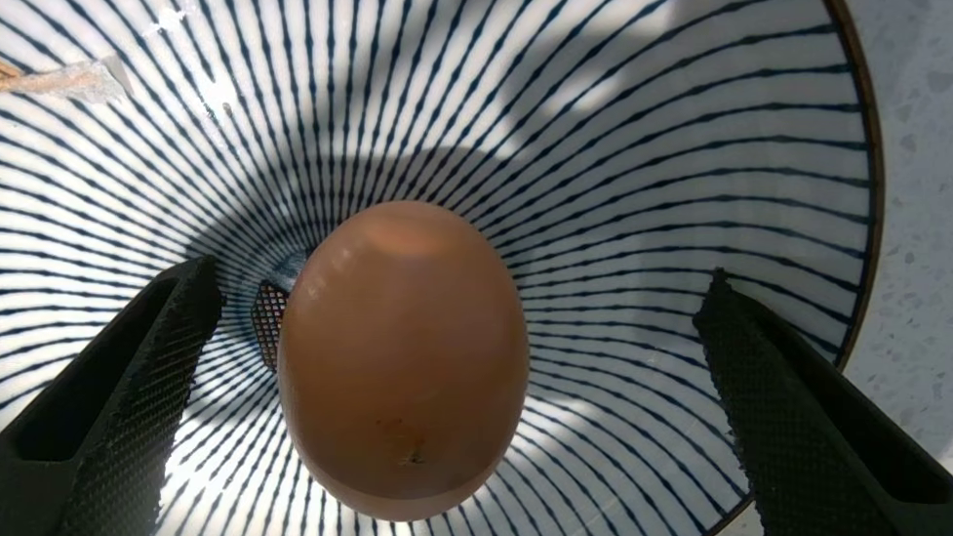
Which way should the blue-striped bowl @ (624, 112) slide to get farther from the centre of the photo, right or left? -> Right
If this photo were printed as a transparency, would the blue-striped bowl @ (624, 112) appear on the right or left when viewed face-down? -> Left
